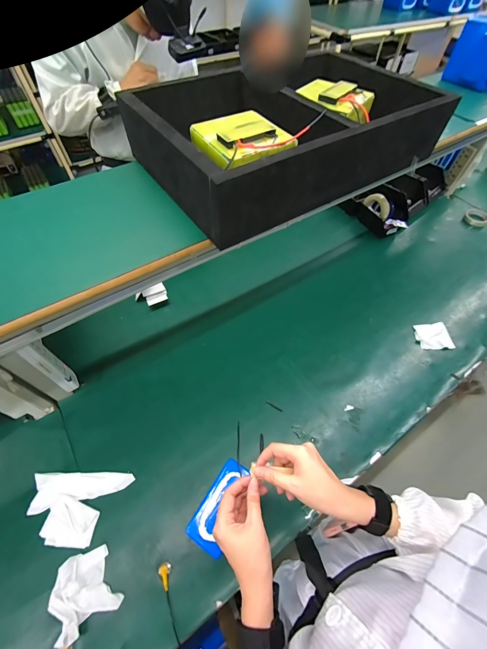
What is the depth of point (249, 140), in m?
0.476
